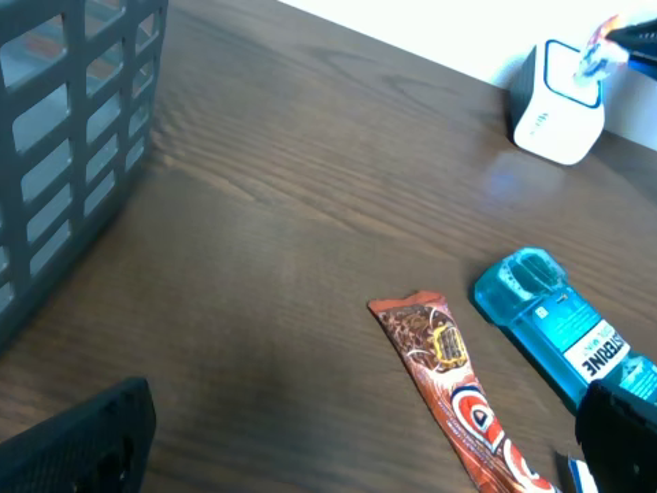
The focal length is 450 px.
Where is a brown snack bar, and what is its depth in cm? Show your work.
Location: (416, 321)
Edges: (432, 414), (479, 386)
Size in pixels = √((479 − 432)² + (414 − 386)²) = 55 px
Actual size ≈ 3.1 cm
Depth = focal length × actual size ÷ size in pixels = 450 × 3.1 ÷ 55 = 25.4 cm
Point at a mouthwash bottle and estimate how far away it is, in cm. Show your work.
Location: (581, 354)
Edges: (543, 374), (601, 318)
Size in pixels = √((601 − 543)² + (374 − 318)²) = 81 px
Actual size ≈ 5.4 cm
Depth = focal length × actual size ÷ size in pixels = 450 × 5.4 ÷ 81 = 30.0 cm
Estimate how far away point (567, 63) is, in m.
0.492
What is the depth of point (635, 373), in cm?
27.0
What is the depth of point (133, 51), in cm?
17.8
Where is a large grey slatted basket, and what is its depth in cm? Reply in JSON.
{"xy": [41, 66], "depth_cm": 13.6}
